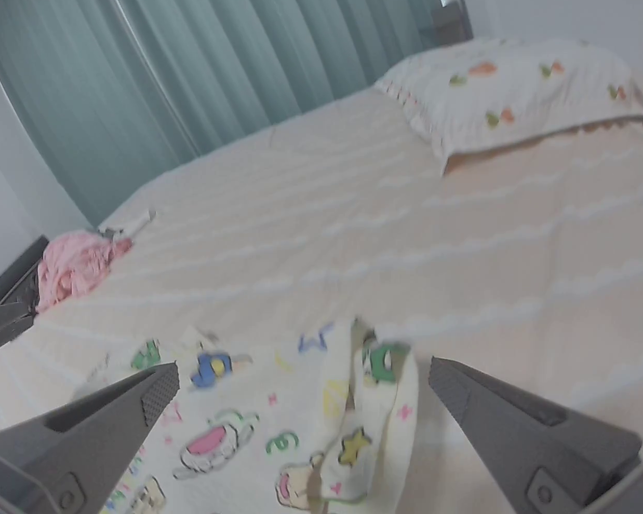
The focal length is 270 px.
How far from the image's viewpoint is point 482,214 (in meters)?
0.259

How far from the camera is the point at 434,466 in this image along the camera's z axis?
0.130m

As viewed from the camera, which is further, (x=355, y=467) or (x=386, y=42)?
(x=386, y=42)

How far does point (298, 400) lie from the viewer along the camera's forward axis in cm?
15.6

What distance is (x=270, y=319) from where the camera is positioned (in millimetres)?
265

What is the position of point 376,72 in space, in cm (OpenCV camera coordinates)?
(32.1, -99.6, 126.2)

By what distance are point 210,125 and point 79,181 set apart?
1.512 m

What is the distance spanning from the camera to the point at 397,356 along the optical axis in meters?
0.145

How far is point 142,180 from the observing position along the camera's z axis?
173.3cm

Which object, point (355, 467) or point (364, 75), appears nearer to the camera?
point (355, 467)

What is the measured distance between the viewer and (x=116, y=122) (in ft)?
4.681

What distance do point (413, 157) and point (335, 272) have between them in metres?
0.246

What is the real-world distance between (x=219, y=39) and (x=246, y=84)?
0.304 meters

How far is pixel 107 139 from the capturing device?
4.963 feet

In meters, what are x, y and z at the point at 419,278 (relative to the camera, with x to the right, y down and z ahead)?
(0.087, 0.020, 0.235)

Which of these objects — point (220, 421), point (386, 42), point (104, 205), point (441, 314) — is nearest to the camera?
point (220, 421)

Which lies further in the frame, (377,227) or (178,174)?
(178,174)

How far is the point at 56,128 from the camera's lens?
4.706 feet

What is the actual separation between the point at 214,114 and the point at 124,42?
2.575 ft

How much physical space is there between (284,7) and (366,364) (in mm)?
1589

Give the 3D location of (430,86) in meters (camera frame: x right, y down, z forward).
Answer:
(0.197, -0.291, 0.401)

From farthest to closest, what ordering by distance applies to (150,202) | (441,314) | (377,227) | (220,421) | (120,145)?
1. (120,145)
2. (150,202)
3. (377,227)
4. (441,314)
5. (220,421)

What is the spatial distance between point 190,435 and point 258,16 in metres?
1.645
